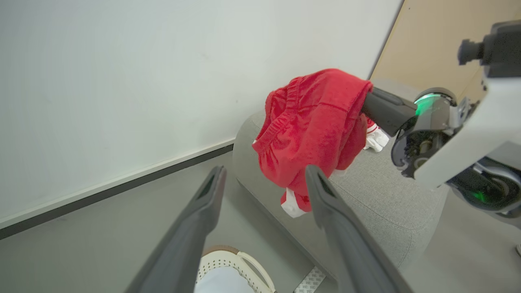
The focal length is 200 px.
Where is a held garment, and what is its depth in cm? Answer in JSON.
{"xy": [313, 126], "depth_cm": 20.4}
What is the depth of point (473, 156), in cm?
12.8
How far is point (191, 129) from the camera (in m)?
0.780
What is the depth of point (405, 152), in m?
0.180
